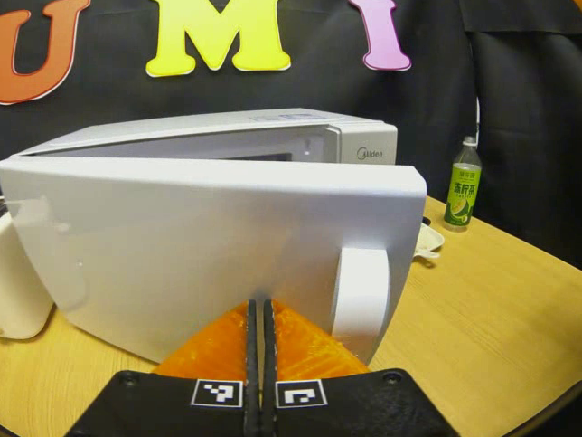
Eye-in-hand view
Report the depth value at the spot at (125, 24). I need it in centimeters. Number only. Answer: 43.5
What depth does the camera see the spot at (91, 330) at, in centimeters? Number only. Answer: 24.6
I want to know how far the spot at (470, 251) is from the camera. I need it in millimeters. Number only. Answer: 485
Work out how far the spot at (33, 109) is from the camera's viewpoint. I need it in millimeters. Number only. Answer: 405
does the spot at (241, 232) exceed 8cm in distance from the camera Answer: Yes
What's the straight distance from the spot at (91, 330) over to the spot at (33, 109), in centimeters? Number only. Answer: 56.1
